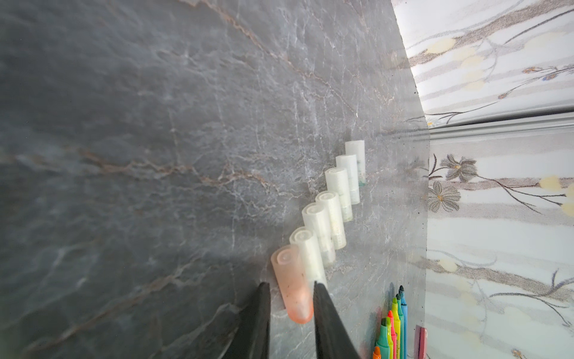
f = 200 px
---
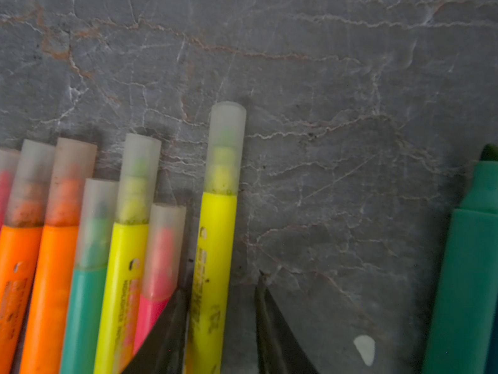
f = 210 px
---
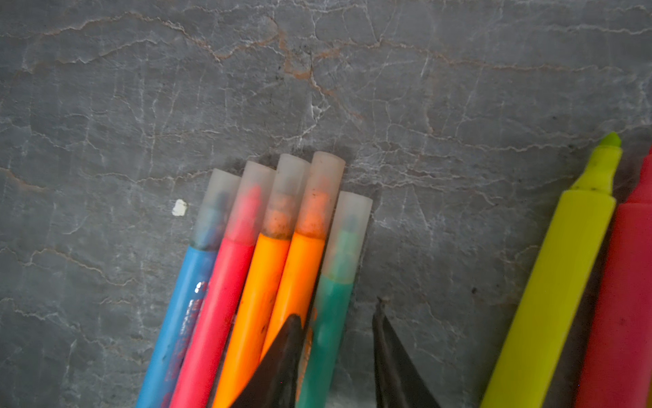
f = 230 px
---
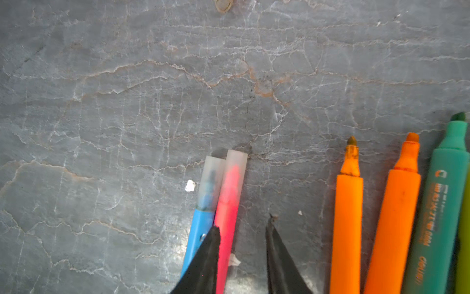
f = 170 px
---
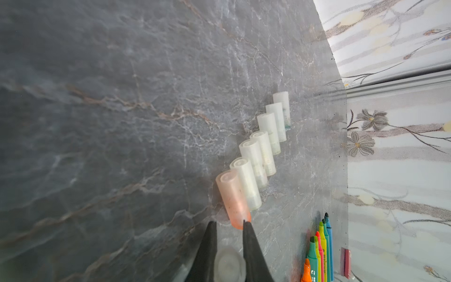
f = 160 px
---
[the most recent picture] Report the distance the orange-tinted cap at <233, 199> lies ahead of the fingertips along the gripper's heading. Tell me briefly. Close to 1.3 cm.
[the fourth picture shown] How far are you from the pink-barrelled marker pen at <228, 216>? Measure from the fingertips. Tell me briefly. The fingertips are 2.1 cm from the pink-barrelled marker pen at <228, 216>.
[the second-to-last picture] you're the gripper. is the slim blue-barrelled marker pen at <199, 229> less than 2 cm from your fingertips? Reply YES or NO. NO.
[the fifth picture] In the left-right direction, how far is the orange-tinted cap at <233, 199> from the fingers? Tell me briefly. Maybe 0.3 cm right.
